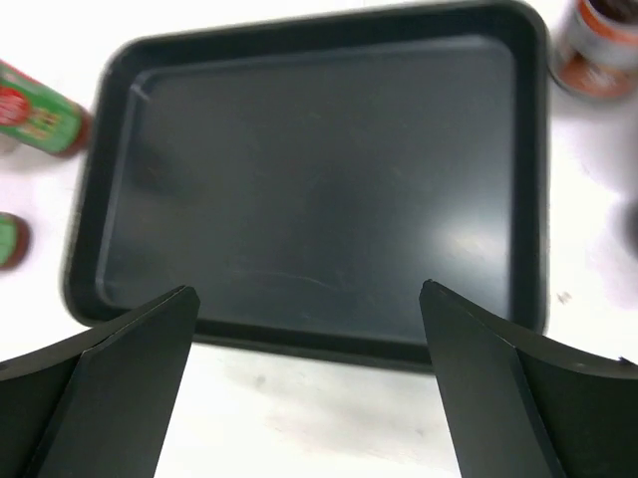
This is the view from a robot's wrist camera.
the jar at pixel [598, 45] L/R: right
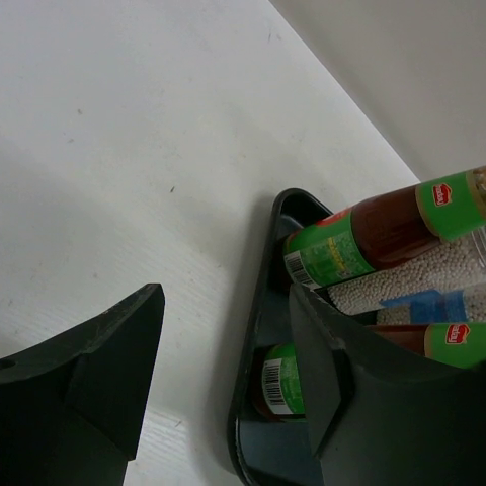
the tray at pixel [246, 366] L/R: right
